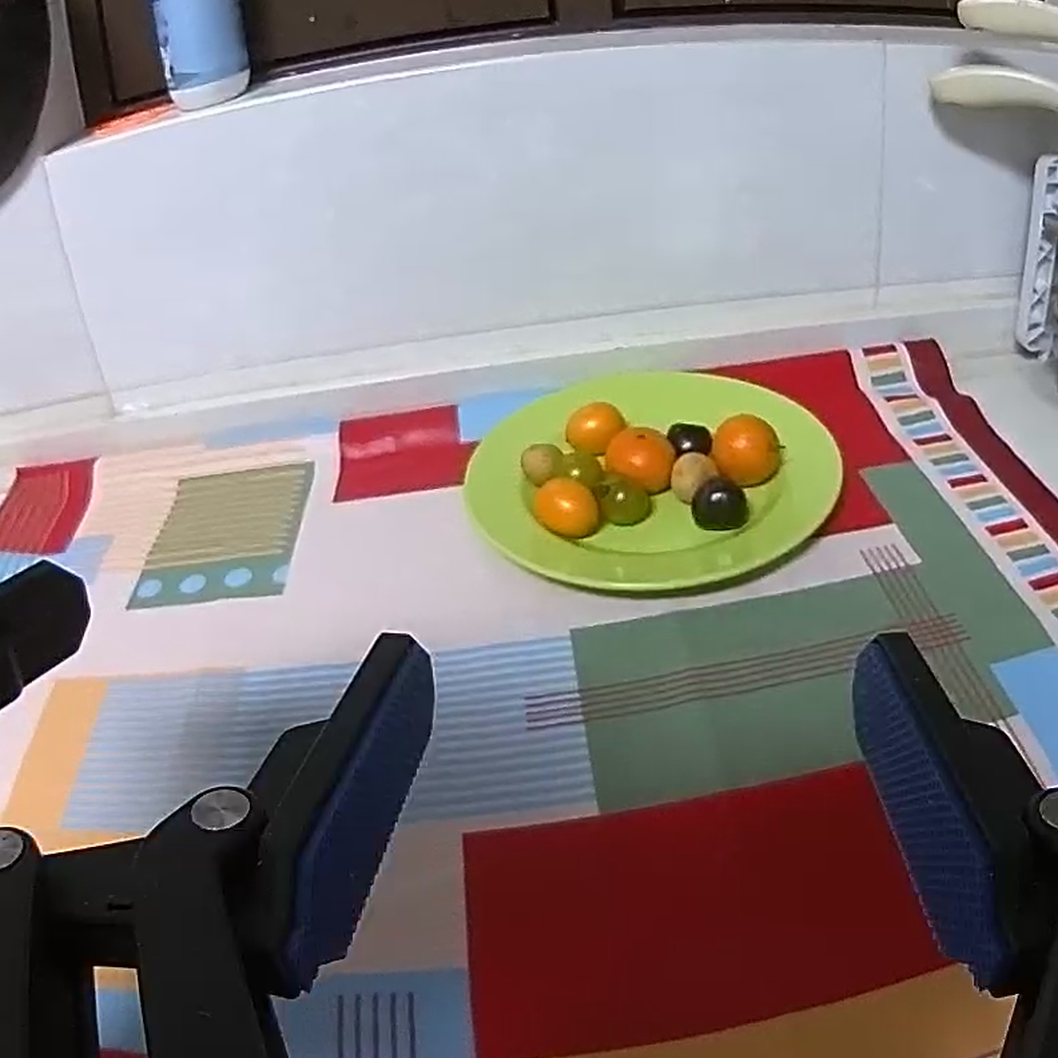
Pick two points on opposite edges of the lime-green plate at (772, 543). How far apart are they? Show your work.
Real span ≈ 21.6 cm
Edge pixels: (464, 484), (844, 484)
Apparent span = 844 - 464 = 380 px
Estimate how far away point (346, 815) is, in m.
0.078
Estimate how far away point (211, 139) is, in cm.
45.2
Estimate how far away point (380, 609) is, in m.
0.406
